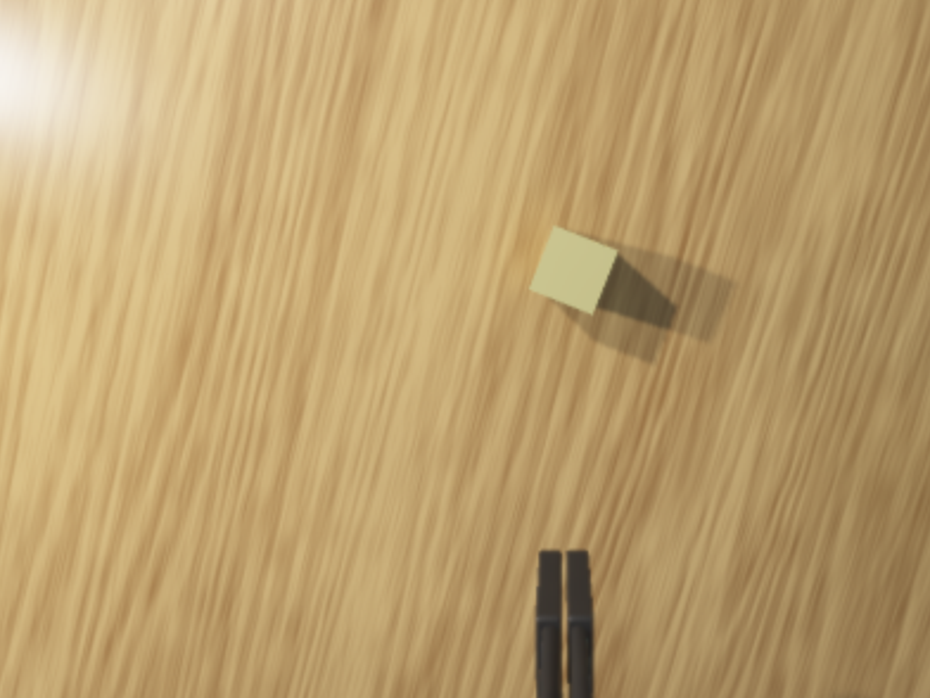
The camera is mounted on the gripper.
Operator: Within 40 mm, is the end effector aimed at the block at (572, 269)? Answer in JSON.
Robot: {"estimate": false}
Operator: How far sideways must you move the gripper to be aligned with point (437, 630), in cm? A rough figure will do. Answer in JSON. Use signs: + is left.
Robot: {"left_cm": 5}
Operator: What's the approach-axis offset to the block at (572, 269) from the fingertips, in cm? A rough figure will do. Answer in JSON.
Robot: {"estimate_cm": 8}
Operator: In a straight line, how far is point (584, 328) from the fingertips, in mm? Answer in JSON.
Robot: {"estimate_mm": 109}
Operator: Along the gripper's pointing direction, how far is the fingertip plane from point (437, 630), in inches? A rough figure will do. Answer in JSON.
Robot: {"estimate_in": 4}
